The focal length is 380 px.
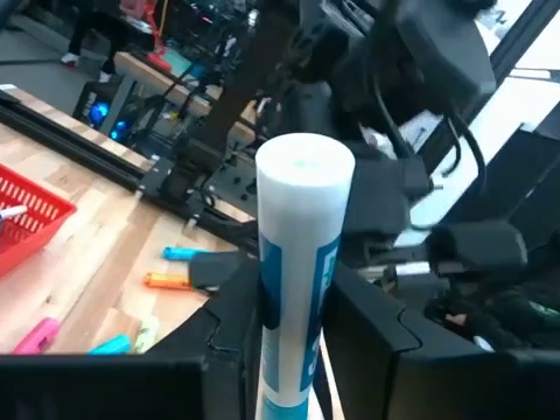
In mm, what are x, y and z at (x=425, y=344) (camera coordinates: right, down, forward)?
(23, 22, 62)

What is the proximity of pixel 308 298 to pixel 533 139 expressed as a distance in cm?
286.6

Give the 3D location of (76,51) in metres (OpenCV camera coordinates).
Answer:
(-2.193, -1.701, 3.933)

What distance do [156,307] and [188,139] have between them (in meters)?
0.302

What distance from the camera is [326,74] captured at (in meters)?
0.264

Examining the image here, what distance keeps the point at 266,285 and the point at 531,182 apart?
106.06 inches

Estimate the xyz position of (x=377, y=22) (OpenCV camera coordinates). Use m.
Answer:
(0.050, -0.096, 0.196)

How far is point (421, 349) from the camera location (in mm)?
60

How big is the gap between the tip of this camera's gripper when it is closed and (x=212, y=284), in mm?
112

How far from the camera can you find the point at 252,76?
557 millimetres

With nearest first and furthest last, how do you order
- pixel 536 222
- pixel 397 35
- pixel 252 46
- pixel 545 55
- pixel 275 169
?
pixel 275 169, pixel 397 35, pixel 252 46, pixel 536 222, pixel 545 55

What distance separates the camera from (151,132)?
293.2 centimetres

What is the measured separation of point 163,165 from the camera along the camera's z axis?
0.781 m

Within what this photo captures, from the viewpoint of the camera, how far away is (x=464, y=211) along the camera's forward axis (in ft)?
8.684

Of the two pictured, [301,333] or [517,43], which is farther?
[517,43]

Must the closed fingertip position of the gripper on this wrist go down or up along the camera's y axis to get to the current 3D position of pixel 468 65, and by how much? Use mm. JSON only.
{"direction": "up", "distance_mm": 92}

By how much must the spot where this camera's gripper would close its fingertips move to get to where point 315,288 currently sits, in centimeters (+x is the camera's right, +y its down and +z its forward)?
(0.4, -0.3, -2.6)

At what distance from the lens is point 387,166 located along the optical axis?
0.576 ft

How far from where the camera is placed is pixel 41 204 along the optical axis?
42.1 cm

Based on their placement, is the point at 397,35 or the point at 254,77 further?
the point at 254,77

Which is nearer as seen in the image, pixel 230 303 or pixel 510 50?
pixel 230 303

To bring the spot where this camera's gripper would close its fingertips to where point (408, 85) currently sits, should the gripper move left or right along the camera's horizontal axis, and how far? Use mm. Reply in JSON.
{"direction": "right", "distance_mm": 62}

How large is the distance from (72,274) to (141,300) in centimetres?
8.4

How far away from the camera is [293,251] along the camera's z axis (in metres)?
0.076

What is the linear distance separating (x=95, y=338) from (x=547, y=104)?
11.828ft

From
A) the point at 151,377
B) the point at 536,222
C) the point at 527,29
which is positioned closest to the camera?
the point at 151,377

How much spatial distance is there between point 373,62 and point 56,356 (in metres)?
0.202
